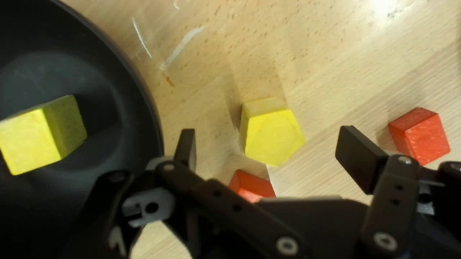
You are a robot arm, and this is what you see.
**Question:** Seen from the camera, which direction should I sweep my arm to get from the yellow hexagonal block @ (272, 137) over to the red block @ (416, 130): left or right?
**Answer:** right

**Question:** After rotating this photo by 360 degrees, is the red block @ (416, 130) to the right or left of the yellow hexagonal block @ (272, 137)?
**Answer:** right

